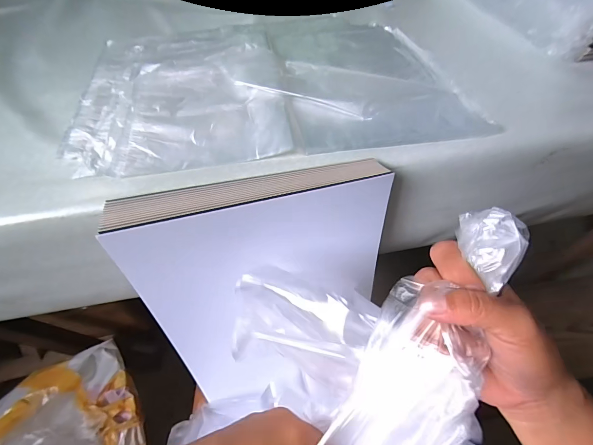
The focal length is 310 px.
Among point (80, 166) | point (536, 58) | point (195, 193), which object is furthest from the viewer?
point (536, 58)

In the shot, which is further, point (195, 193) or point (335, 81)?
point (335, 81)

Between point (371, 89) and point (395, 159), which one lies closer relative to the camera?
point (395, 159)

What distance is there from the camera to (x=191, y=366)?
40.1 cm

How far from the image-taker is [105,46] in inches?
20.05

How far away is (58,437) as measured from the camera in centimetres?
56.2

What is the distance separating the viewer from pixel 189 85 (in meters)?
0.412

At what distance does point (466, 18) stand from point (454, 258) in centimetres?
54.9

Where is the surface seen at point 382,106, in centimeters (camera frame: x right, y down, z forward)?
(10.0, -13.5, 35.8)

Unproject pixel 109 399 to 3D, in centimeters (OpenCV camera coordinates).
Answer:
(-36.8, 34.8, 60.7)

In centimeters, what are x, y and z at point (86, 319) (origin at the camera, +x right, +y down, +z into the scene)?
(-53.9, 25.0, 79.4)

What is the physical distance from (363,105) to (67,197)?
32.3cm

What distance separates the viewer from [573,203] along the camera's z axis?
476 mm

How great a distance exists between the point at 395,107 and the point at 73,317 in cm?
86.4

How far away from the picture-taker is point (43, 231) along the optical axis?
0.300 metres

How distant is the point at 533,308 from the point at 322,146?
36.28 inches

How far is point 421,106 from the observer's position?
36.0 cm

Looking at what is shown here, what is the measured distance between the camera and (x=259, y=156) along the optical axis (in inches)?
12.54

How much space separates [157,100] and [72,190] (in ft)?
0.516

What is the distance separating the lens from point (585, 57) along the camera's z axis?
43.9cm

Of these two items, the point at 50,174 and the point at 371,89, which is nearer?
the point at 50,174

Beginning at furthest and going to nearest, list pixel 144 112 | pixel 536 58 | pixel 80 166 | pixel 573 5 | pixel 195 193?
pixel 536 58 → pixel 573 5 → pixel 144 112 → pixel 80 166 → pixel 195 193

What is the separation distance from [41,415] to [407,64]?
0.895m
